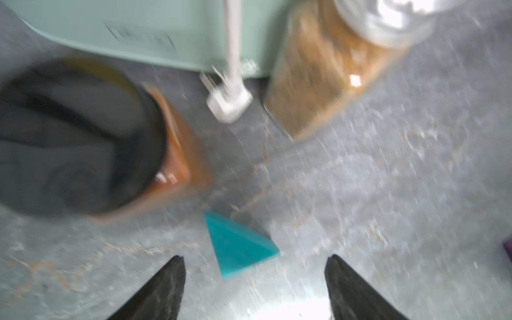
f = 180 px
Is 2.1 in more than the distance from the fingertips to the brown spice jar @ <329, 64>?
No.

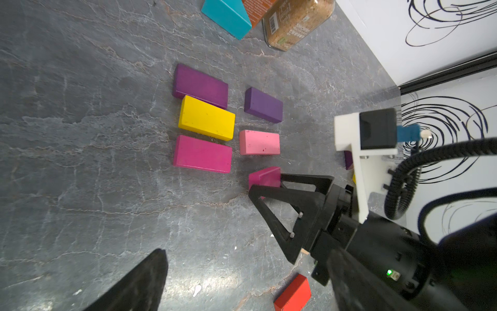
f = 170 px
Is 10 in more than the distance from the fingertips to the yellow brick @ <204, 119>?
Yes.

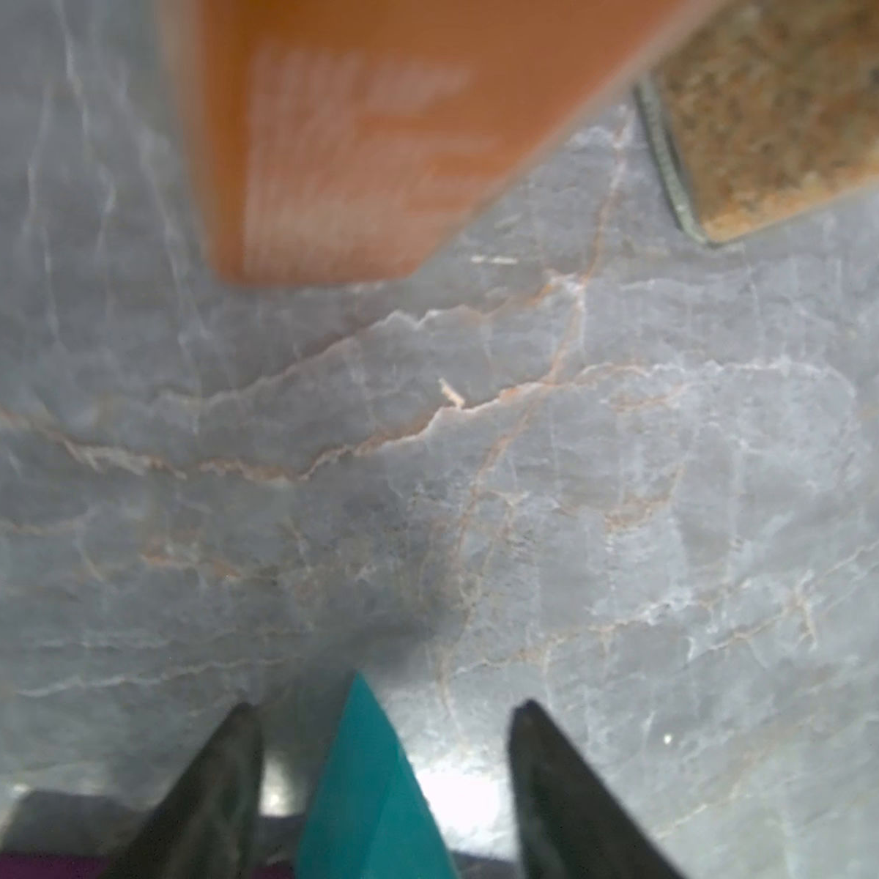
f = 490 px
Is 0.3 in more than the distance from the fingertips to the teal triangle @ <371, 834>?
No.

